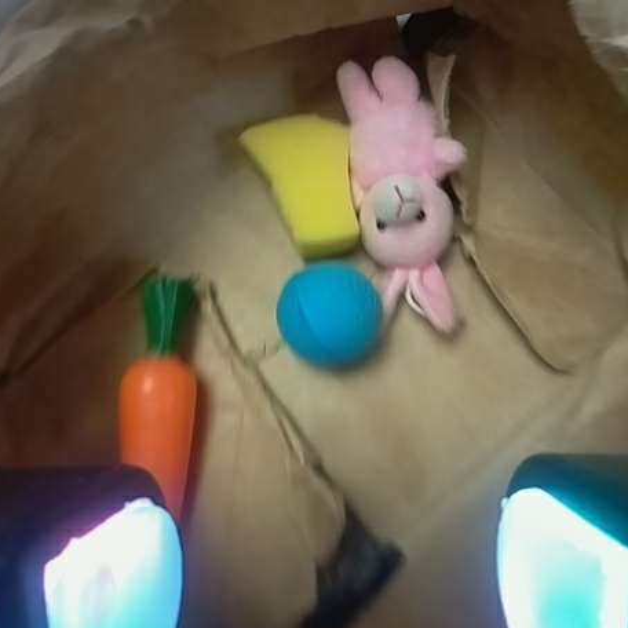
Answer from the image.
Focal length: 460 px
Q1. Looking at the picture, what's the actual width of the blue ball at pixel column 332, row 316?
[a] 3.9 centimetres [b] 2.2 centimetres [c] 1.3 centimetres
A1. [a] 3.9 centimetres

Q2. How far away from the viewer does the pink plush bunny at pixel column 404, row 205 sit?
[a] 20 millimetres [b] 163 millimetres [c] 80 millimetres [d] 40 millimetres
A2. [b] 163 millimetres

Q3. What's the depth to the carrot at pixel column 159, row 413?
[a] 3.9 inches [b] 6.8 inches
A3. [b] 6.8 inches

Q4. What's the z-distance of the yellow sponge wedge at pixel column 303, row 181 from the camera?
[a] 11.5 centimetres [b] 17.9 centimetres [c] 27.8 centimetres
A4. [b] 17.9 centimetres

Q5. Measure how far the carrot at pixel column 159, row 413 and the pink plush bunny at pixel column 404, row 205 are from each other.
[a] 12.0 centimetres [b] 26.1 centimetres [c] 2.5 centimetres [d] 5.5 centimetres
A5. [a] 12.0 centimetres

